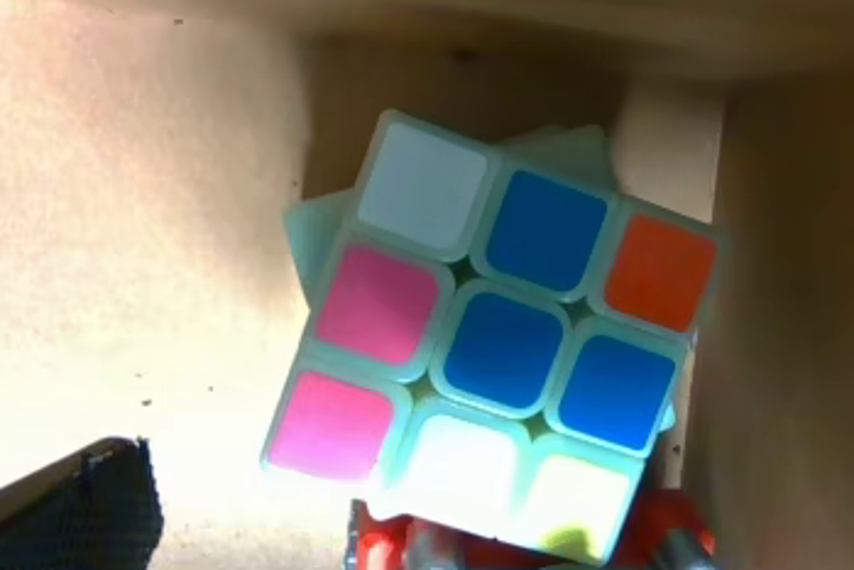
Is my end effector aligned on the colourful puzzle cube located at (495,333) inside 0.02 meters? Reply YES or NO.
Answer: YES.
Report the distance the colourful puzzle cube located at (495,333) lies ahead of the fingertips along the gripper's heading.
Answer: It's 1.1 inches.
